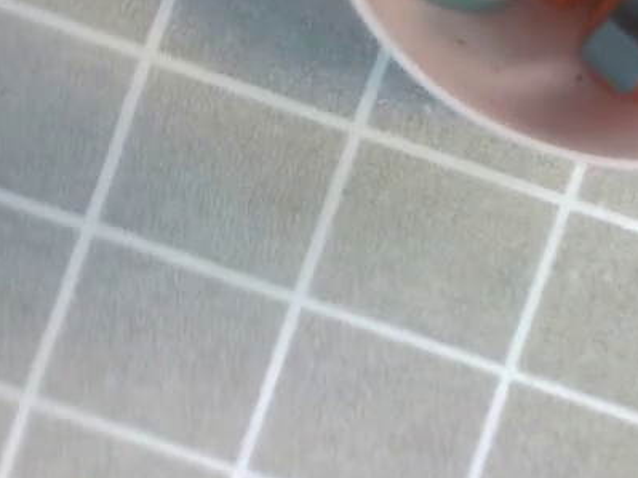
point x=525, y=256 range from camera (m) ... 0.206
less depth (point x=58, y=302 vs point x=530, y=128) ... point x=530, y=128
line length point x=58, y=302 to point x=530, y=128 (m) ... 0.107
